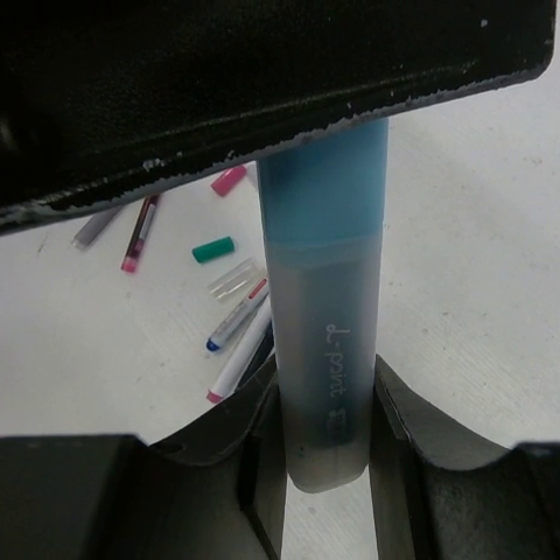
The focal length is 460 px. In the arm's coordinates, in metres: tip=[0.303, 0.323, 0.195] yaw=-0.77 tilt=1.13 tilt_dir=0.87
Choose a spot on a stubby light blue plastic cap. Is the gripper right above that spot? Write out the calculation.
Stubby light blue plastic cap: pixel (320, 187)
Where the gripper would land: (326, 342)
Gap right in the picture: about 0.011 m
Gap up in the picture: about 0.018 m
Picture right, in the arm's axes = (cos(yaw), sin(yaw)) = (cos(-0.77), sin(-0.77)) = (0.718, -0.696)
Picture up, in the arm's axes = (-sin(yaw), cos(yaw)) = (0.696, 0.718)
Move = gap right * picture right + gap up * picture up = 0.011 * (0.718, -0.696) + 0.018 * (0.696, 0.718) = (0.020, 0.005) m
New position = tip + move = (0.303, 0.323) + (0.020, 0.005) = (0.323, 0.328) m
Distance to move = sqrt(0.020^2 + 0.005^2) = 0.021 m
Lined up (within 0.02 m)? 0.021 >= 0.02, so no
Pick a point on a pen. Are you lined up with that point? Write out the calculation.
Pen: pixel (144, 222)
Where the gripper would land: (326, 342)
Gap right in the picture: about -0.178 m
Gap up in the picture: about 0.123 m
Picture right, in the arm's axes = (cos(yaw), sin(yaw)) = (cos(-0.77), sin(-0.77)) = (0.718, -0.696)
Picture up, in the arm's axes = (-sin(yaw), cos(yaw)) = (0.696, 0.718)
Move = gap right * picture right + gap up * picture up = -0.178 * (0.718, -0.696) + 0.123 * (0.696, 0.718) = (-0.042, 0.212) m
New position = tip + move = (0.303, 0.323) + (-0.042, 0.212) = (0.261, 0.535) m
Distance to move = sqrt((-0.042)^2 + 0.212^2) = 0.216 m
Lined up (within 0.02 m)? 0.216 >= 0.02, so no
